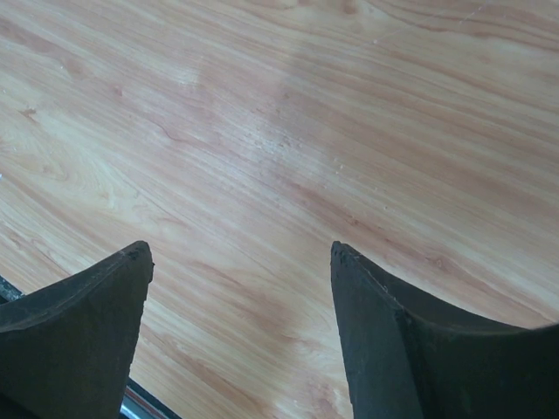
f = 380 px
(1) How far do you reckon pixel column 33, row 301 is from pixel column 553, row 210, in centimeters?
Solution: 23.7 centimeters
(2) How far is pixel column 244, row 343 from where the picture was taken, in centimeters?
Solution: 30.2 centimeters
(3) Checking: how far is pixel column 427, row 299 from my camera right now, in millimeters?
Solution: 90 millimeters
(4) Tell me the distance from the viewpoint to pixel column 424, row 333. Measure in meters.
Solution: 0.066 meters
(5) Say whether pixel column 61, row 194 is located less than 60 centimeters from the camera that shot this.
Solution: yes
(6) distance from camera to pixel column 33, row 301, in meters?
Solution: 0.083 meters
